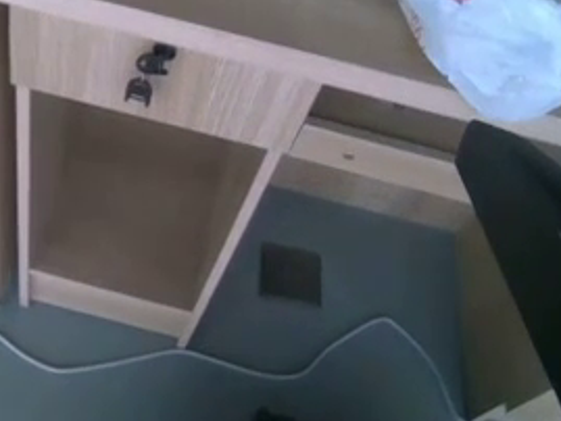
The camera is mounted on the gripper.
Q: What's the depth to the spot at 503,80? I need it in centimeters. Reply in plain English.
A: The camera is separated from the spot at 503,80 by 58.0 cm.
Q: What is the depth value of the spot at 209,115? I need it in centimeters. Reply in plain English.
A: The distance from the camera to the spot at 209,115 is 66.5 cm.
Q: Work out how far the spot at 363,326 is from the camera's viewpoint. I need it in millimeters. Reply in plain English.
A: The camera sees the spot at 363,326 at a depth of 1265 mm.
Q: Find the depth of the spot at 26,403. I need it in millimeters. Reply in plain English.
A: The spot at 26,403 sits 1010 mm from the camera.
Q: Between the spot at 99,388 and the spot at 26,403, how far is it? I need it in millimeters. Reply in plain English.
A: The spot at 26,403 and the spot at 99,388 sit about 117 mm from each other.
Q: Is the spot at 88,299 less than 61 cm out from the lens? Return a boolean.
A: false
